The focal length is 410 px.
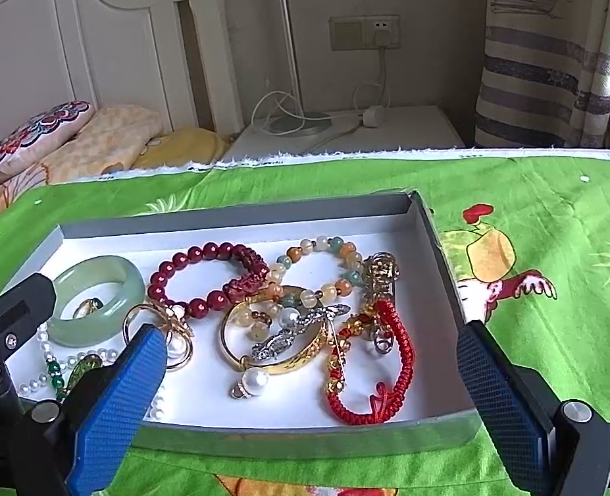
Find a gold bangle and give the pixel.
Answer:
[285, 355]

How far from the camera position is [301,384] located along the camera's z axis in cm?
18.9

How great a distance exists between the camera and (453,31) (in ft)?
2.848

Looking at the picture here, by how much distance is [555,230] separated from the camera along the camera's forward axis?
257 millimetres

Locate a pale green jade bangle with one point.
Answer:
(99,302)

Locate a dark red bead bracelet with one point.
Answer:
[210,276]

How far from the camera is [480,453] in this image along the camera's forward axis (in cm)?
14.3

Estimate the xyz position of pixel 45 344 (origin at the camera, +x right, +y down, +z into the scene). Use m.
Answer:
(-0.167, 0.064, 0.217)

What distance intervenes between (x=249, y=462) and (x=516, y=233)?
0.229 m

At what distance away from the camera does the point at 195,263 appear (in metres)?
0.281

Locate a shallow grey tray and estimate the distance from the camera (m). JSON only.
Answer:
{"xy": [239, 219], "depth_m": 0.291}

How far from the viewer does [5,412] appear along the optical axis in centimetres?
7.7

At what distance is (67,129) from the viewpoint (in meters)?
0.855

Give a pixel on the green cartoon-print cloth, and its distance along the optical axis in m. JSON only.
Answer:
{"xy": [607, 261], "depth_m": 0.221}

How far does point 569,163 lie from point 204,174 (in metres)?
0.382

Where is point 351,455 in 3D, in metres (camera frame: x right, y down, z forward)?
(0.019, 0.088, 0.154)

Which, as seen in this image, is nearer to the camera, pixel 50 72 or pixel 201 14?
pixel 201 14

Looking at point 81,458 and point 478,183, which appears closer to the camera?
point 81,458

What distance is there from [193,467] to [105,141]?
0.911m

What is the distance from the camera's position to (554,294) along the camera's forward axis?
208mm

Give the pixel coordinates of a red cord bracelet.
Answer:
[377,373]

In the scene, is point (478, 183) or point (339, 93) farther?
point (339, 93)

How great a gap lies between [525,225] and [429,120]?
2.306 ft
